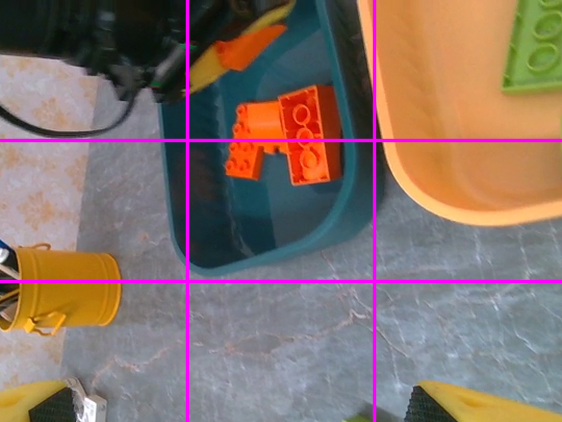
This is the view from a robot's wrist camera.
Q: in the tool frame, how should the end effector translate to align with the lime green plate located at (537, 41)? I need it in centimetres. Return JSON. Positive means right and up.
{"right_cm": 15.3, "up_cm": 7.7}
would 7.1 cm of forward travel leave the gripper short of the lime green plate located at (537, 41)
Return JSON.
{"value": true}
